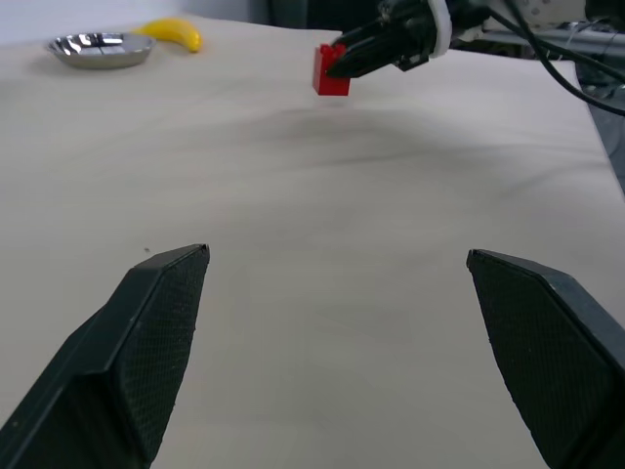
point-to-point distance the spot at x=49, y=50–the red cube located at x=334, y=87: 423 millimetres
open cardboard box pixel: no open cardboard box visible
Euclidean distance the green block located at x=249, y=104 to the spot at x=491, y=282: not in frame
